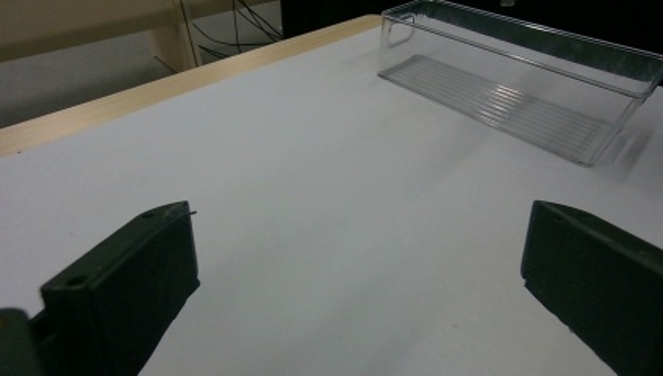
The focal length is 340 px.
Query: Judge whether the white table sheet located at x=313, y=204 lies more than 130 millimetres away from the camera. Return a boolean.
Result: true
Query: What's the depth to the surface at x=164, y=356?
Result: 182 millimetres
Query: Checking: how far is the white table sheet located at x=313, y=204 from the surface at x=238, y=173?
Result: 74 millimetres
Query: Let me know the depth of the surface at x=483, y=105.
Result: 371 millimetres
